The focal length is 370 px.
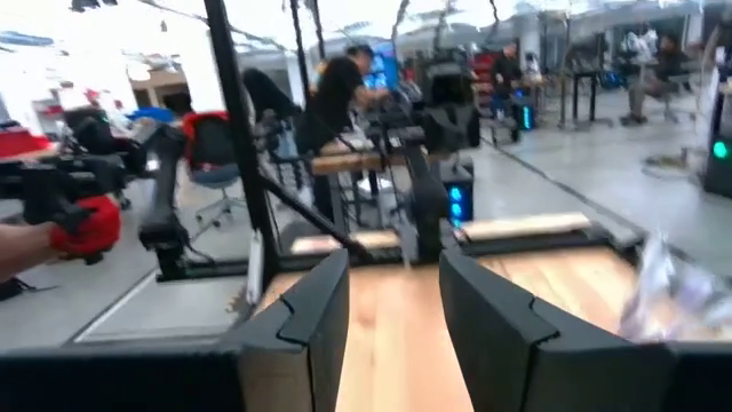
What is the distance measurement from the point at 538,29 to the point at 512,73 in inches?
26.70

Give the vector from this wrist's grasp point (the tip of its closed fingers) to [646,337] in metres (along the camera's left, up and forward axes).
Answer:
(-0.274, -0.116, 0.261)

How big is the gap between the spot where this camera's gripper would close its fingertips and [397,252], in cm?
71.9

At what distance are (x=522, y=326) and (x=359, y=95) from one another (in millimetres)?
2325

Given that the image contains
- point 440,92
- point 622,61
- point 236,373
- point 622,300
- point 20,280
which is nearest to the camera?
point 236,373

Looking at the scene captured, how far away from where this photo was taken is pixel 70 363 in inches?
1.37

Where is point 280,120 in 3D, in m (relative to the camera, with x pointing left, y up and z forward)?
(0.515, 0.507, 2.280)

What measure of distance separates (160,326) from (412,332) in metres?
2.15

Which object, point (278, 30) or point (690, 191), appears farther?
point (278, 30)

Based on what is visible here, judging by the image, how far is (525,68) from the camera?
216.95 inches

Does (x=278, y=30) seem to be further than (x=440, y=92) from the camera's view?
Yes

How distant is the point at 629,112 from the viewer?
5.40m

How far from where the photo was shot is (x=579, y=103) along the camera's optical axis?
563.8 centimetres

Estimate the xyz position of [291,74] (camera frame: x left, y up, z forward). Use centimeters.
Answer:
(100.3, 175.1, 505.9)

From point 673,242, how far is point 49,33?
20.215 feet

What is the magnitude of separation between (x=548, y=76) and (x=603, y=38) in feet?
2.80

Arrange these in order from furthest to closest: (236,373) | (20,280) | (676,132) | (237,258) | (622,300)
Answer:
(676,132), (20,280), (237,258), (622,300), (236,373)

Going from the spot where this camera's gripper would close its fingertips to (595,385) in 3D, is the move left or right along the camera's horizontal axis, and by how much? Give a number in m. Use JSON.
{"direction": "right", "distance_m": 0.019}

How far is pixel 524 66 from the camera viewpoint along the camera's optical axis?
216.78 inches

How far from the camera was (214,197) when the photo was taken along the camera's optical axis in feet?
14.64

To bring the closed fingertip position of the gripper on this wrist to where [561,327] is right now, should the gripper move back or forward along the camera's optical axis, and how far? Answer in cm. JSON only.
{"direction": "back", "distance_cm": 4.6}

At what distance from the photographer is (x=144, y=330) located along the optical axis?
87.04 inches

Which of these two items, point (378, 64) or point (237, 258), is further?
point (378, 64)

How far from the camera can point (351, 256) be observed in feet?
2.71

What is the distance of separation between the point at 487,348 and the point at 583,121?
6782 mm

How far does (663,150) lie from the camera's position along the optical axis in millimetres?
4279

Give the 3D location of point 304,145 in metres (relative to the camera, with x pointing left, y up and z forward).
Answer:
(0.362, 0.348, 2.253)
